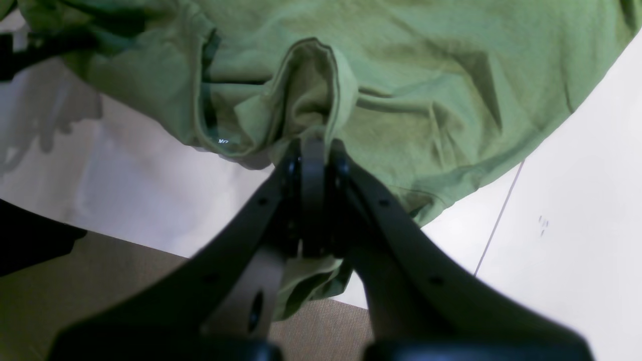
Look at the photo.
How far would I have to move to get from point (612, 185) to point (472, 203) in a straight line? (in inches) Return JSON. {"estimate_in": 4}
How far off is point (598, 186) from whoever took this picture? (in inches) Return JSON. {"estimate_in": 8}
How far back from the lens is point (472, 203)? (in inches) Return JSON. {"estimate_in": 9}
